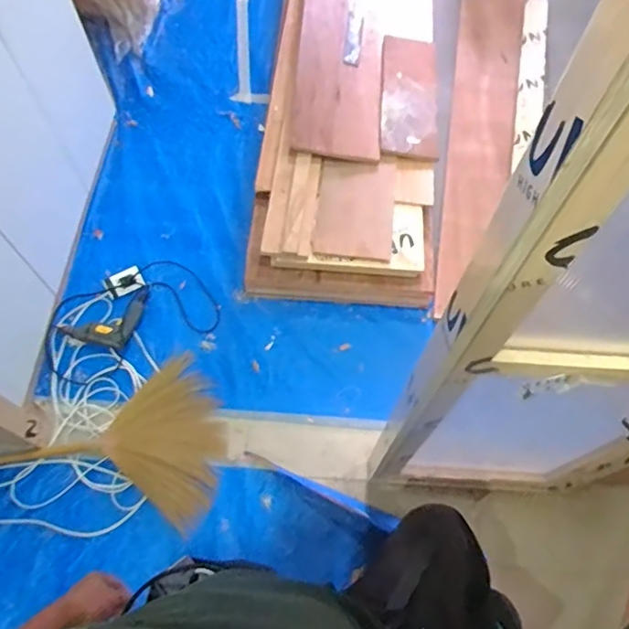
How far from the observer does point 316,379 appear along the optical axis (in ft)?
5.593

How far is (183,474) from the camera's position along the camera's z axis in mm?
1547

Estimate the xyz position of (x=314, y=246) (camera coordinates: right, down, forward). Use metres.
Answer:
(0.001, -0.216, 1.712)

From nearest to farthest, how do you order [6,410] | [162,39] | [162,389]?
[6,410] → [162,389] → [162,39]

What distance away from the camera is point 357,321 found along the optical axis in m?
1.770

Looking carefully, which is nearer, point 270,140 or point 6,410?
point 6,410

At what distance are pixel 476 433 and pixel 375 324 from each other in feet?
1.650

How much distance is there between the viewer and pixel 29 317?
1699mm

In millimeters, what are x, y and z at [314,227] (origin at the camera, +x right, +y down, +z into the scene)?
(-1, -282, 1744)

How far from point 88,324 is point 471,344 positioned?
1.393 metres

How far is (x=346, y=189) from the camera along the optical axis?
1854 millimetres

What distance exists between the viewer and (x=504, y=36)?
2.194 m

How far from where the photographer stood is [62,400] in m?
1.628

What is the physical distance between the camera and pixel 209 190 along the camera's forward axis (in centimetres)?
204.3

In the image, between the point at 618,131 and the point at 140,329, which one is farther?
the point at 140,329

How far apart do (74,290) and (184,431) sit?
656mm

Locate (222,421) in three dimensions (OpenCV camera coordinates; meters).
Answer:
(-0.276, 0.320, 1.625)

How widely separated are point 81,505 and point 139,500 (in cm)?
15.8

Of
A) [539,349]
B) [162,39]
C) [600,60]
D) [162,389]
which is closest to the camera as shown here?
[600,60]

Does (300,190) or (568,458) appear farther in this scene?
(300,190)

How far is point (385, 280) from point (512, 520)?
799 millimetres

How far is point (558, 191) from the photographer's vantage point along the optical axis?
1.426ft

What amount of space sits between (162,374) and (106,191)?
754 mm
